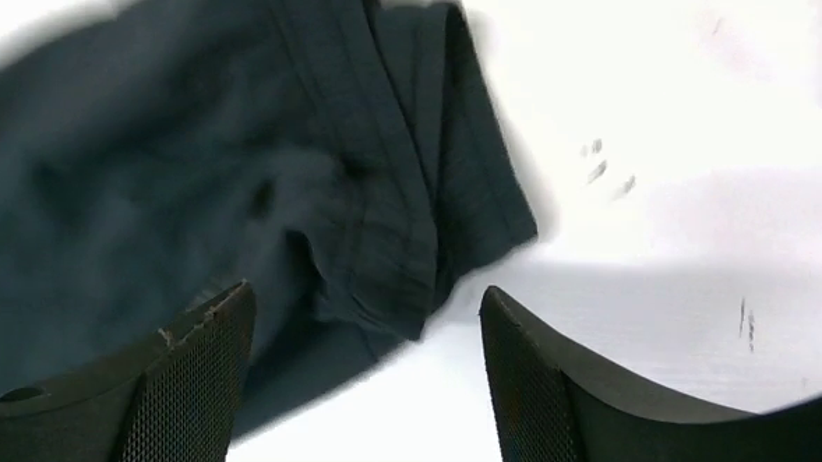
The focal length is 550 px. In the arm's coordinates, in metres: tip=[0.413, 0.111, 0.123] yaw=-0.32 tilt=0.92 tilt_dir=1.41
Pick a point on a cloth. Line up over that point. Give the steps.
Cloth: pixel (271, 127)
Spot straight below the gripper: (411, 281)
Error right in the picture ≈ -0.065 m
Error up in the picture ≈ 0.067 m
Picture right, in the arm's axes = (cos(yaw), sin(yaw)) = (cos(-0.32), sin(-0.32)) = (0.949, -0.315)
Picture up, in the arm's axes = (-sin(yaw), cos(yaw)) = (0.315, 0.949)
Move = error right × picture right + error up × picture up = -0.065 × (0.949, -0.315) + 0.067 × (0.315, 0.949) = (-0.041, 0.084) m
Target = tip + move = (0.413, 0.111) + (-0.041, 0.084) = (0.372, 0.195) m
Length of the move = √((-0.041)² + 0.084²) = 0.093 m
Already lined up (within 0.02 m)? 0.093 ≥ 0.02, so no
